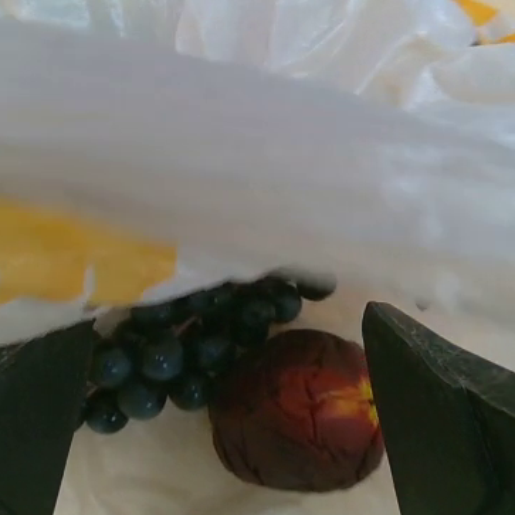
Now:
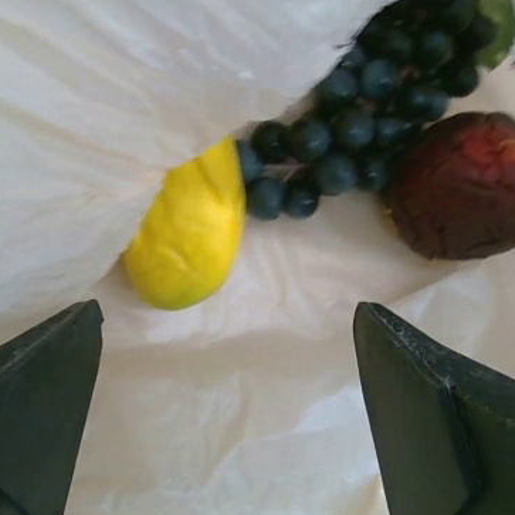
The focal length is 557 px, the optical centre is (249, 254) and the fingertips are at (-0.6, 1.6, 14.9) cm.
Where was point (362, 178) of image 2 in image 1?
[179, 397]
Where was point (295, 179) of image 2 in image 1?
[95, 397]
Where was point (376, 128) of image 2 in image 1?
[193, 351]
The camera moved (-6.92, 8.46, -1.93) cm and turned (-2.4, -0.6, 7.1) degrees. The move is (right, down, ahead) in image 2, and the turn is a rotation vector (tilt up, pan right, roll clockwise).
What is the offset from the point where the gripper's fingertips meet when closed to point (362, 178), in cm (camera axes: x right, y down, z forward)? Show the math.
In image 1: (179, 397)
Lens distortion: small
With the camera's turn undone = (179, 397) rotated by (2.4, 0.6, -7.1) degrees = (202, 379)
Disparity in y = 379 - 178 = 201 px
Pixels from centre = 379 - 254 = 125 px
Depth = (focal length · move down - pixels from centre · move ahead) / disparity = (557 · 8.46 - 125 · (-1.93)) / 201 = (4712.22 - (-241.25)) / 201 = 4953.47 / 201 = 24.6 cm
Right of the camera = (x - centre x) · depth / focal length = (362 - 249) · 24.6 / 557 = 5.0 cm
Down from the camera = (y - centre y) · depth / focal length = (178 - 254) · 24.6 / 557 = -3.4 cm
Offset = (right, down, depth) - fingertips = (5.0, -3.4, 24.6) - (-0.6, 1.6, 14.9) = (5.6, -5.0, 9.7) cm
Is that point where the fingertips would close? no
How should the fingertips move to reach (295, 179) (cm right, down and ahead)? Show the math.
In image 1: (95, 397)
Lens distortion: small
With the camera's turn undone = (95, 397) rotated by (2.4, 0.6, -7.1) degrees = (120, 389)
Disparity in y = 389 - 179 = 210 px
Pixels from centre = 389 - 254 = 135 px
Depth = (focal length · move down - pixels from centre · move ahead) / disparity = (557 · 8.46 - 135 · (-1.93)) / 210 = (4712.22 - (-260.55)) / 210 = 4972.77 / 210 = 23.7 cm
Right of the camera = (x - centre x) · depth / focal length = (295 - 249) · 23.7 / 557 = 2.0 cm
Down from the camera = (y - centre y) · depth / focal length = (179 - 254) · 23.7 / 557 = -3.2 cm
Offset = (right, down, depth) - fingertips = (2.0, -3.2, 23.7) - (-0.6, 1.6, 14.9) = (2.6, -4.8, 8.8) cm
Is that point where the fingertips would close? no
